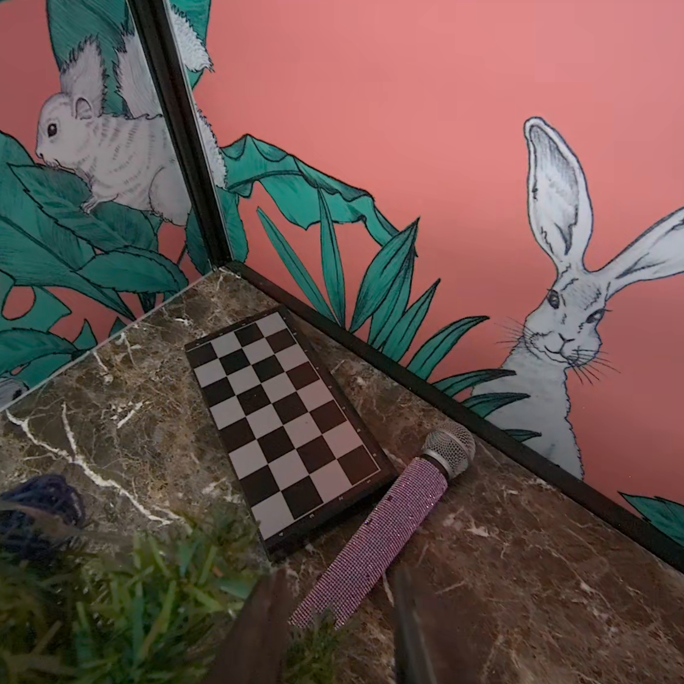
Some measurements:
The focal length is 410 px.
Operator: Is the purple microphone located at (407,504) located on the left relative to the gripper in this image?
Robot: no
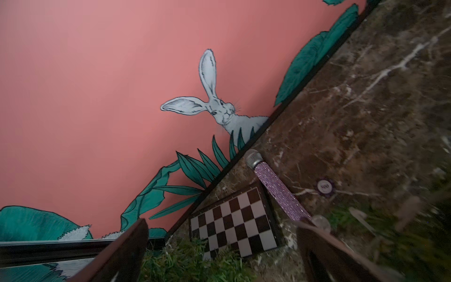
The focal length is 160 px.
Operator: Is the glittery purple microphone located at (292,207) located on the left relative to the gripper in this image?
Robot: no
